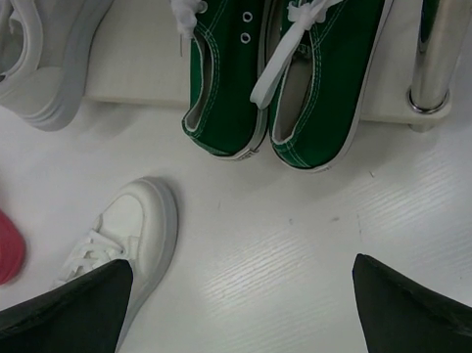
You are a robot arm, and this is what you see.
Query: Determine the axial distance between the fingertips and the white sneaker near (x=31, y=70). (Unit: centimeters)
Result: 25.3 cm.
Query: Is the green sneaker near (x=312, y=81) inside 30 cm of the manipulator's finger tips?
Result: Yes.
Query: For alignment with the white sneaker near (x=31, y=70), what lateral step should the arm take in centimeters?
Result: 20.1 cm left.
